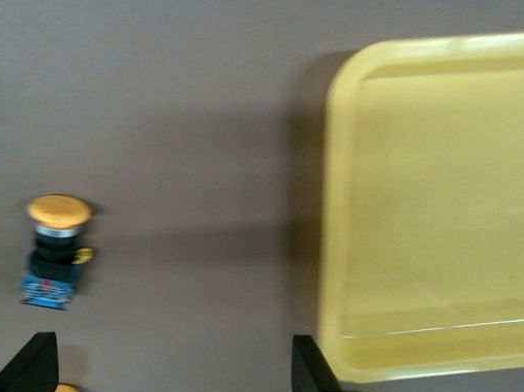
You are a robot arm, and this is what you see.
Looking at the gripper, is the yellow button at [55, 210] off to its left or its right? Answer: left
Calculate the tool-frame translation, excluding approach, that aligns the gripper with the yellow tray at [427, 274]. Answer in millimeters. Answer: 197 to the right / 22 down
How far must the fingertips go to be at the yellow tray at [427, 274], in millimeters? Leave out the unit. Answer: 257
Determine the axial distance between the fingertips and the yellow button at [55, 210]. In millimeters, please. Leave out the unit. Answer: 109
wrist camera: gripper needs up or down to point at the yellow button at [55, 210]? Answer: up
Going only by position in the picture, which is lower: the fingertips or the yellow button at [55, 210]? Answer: the fingertips
